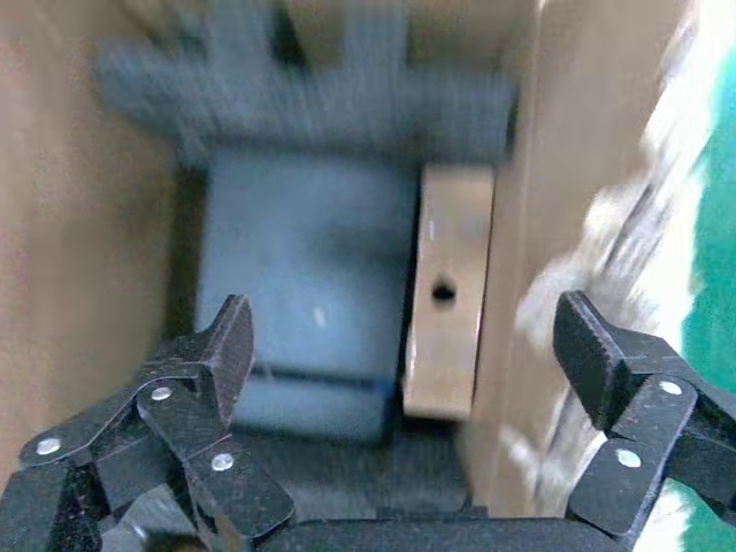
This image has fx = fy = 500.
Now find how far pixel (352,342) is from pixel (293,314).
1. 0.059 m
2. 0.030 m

1. 0.059 m

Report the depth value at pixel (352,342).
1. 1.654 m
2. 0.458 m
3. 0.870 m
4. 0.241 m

2. 0.458 m

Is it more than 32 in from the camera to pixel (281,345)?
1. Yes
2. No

2. No

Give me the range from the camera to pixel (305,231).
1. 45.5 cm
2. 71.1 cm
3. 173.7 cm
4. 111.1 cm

1. 45.5 cm

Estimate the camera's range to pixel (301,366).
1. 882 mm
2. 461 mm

2. 461 mm

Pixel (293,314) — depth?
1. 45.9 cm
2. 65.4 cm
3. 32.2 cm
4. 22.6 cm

1. 45.9 cm

